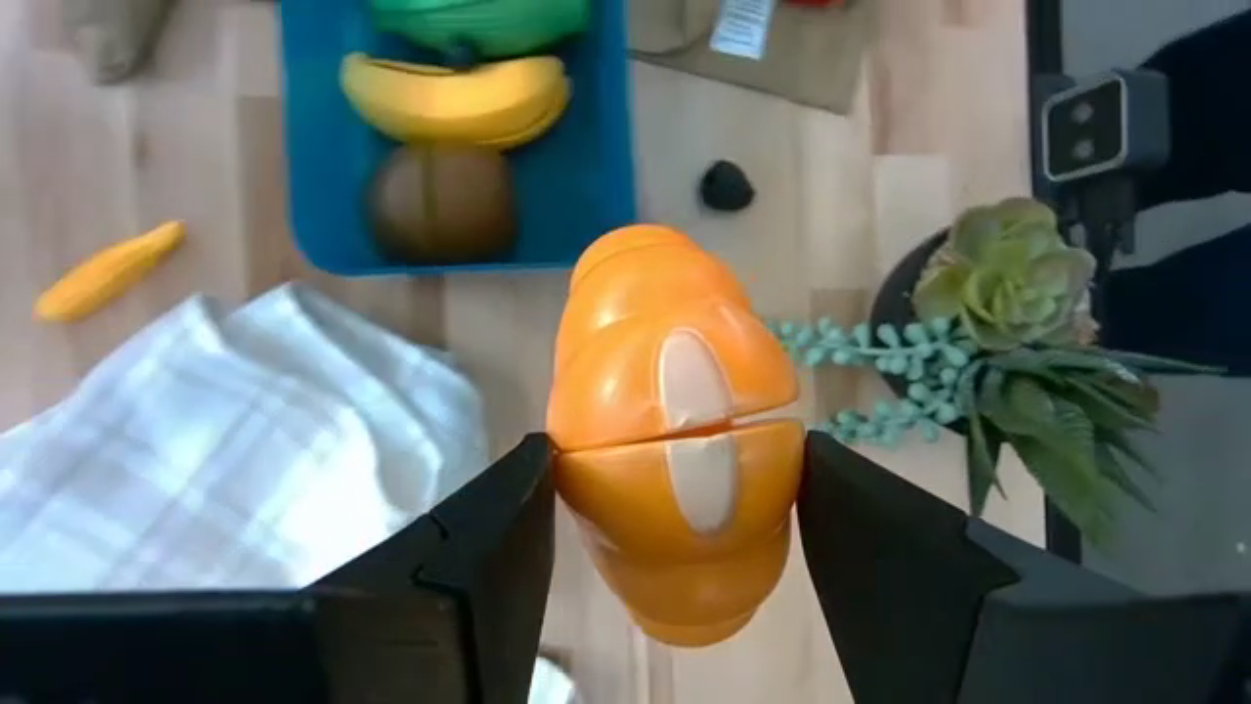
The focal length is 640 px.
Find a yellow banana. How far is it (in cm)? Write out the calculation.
Location: (110, 272)
Edge pixels: (41, 318), (181, 225)
Span in the image = √((181 − 41)² + (318 − 225)²) = 168 px
Real span ≈ 6.7 cm
Distance from the camera = focal length × real span ÷ span in the image = 640 × 6.7 ÷ 168 = 25.5 cm
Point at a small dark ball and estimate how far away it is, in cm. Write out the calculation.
Location: (728, 192)
Edge pixels: (700, 185), (749, 185)
Span in the image = 749 − 700 = 49 px
Real span ≈ 2.3 cm
Distance from the camera = focal length × real span ÷ span in the image = 640 × 2.3 ÷ 49 = 30.0 cm
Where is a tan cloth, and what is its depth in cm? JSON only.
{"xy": [806, 71], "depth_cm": 32.1}
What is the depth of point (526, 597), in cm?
8.1
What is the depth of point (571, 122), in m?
0.298
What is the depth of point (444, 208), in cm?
25.2
